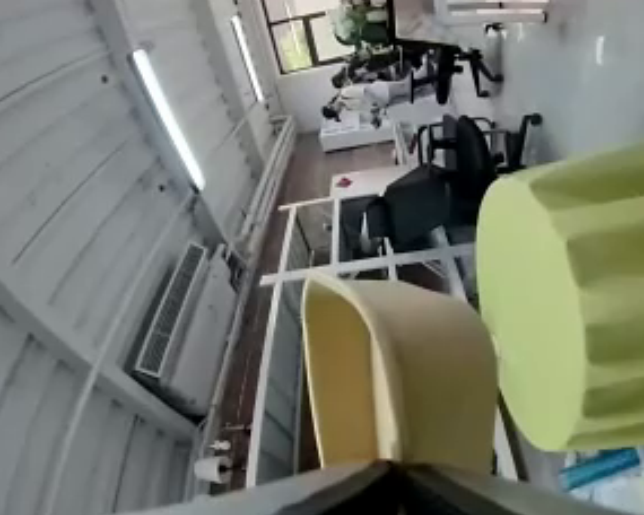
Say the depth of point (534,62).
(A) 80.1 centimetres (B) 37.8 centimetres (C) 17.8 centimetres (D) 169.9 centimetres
(D) 169.9 centimetres
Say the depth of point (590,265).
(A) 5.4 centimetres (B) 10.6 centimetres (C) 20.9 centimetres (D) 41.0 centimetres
(D) 41.0 centimetres
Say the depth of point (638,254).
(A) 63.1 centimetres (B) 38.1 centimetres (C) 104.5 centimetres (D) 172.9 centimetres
(B) 38.1 centimetres
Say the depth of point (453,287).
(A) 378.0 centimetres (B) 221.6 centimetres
(B) 221.6 centimetres
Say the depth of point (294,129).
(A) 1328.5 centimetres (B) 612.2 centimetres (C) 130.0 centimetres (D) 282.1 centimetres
(B) 612.2 centimetres
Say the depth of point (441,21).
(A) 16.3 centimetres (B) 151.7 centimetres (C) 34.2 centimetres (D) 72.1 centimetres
(B) 151.7 centimetres
